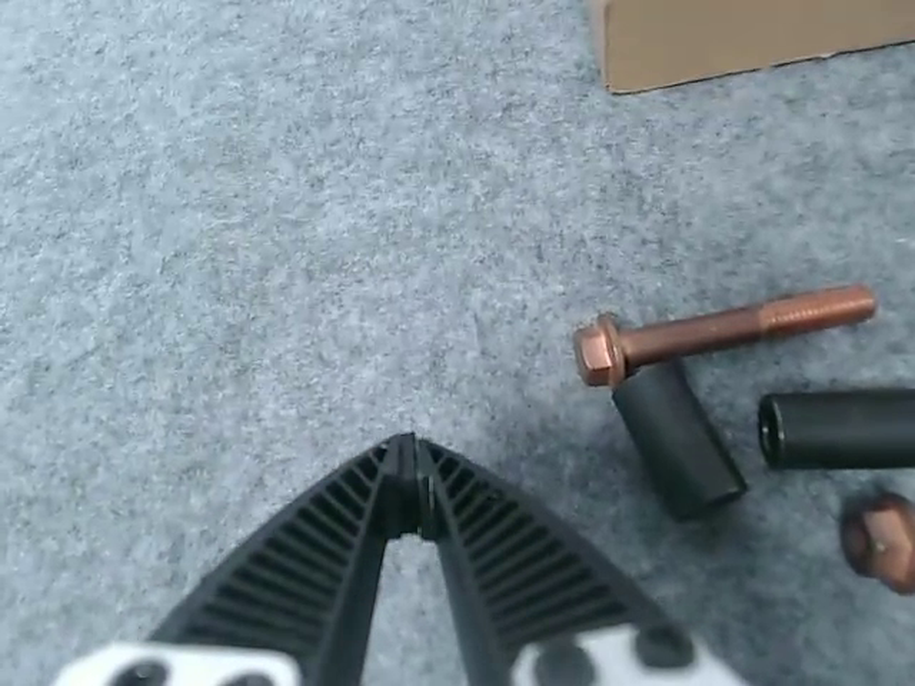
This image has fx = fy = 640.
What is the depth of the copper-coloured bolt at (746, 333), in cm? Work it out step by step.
Physical size ~ 7.4 cm
Edge pixels: (576, 354), (865, 319)
Size in the image = sqrt((865 - 576)**2 + (354 - 319)**2) = 291 px
Distance = focal length * physical size / size in the image = 640 * 7.4 / 291 = 16.3 cm
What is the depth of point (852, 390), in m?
0.149
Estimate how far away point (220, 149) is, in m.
0.245
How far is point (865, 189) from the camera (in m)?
0.183
